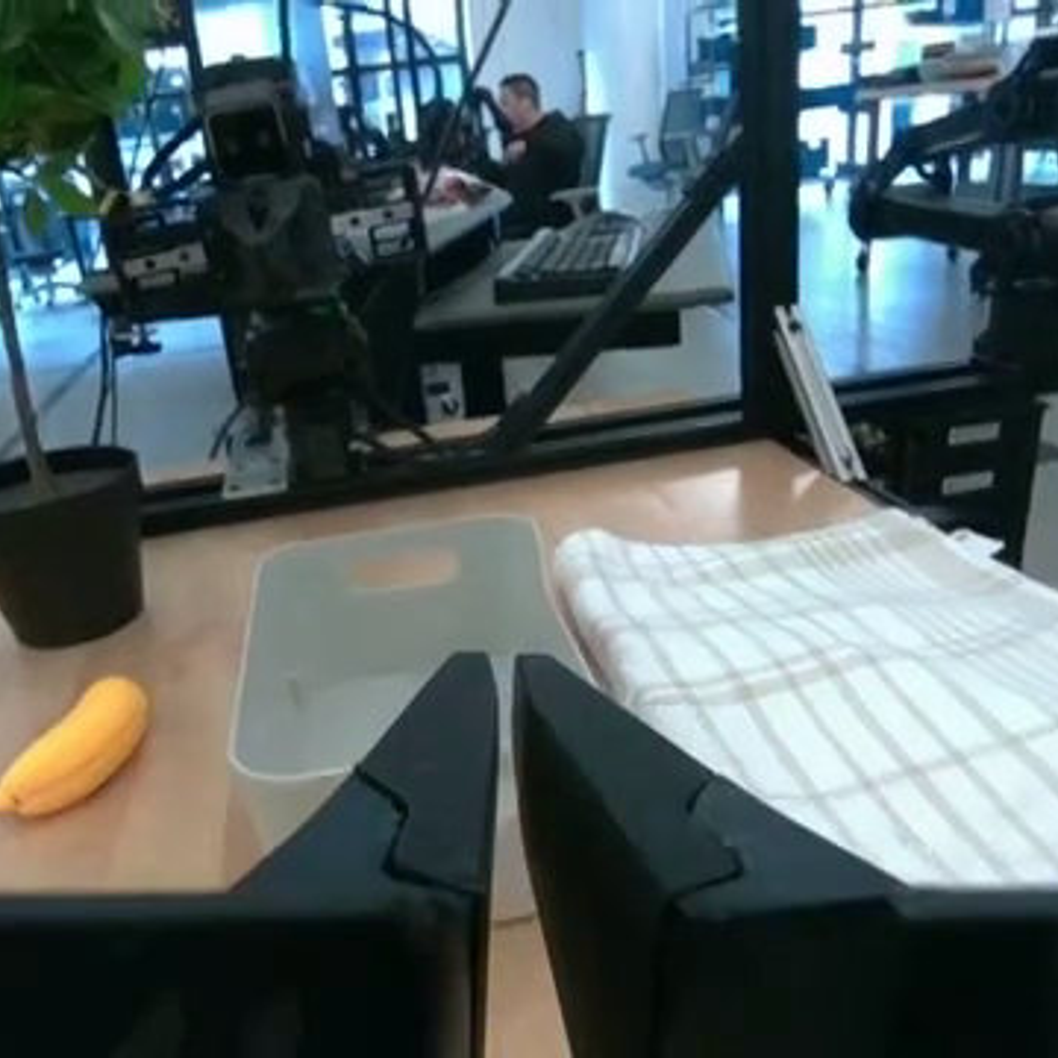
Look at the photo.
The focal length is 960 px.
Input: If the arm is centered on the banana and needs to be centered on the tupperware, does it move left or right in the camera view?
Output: Right.
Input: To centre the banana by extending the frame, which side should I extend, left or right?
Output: Left.
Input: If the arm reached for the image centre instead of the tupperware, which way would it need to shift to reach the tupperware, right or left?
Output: Left.
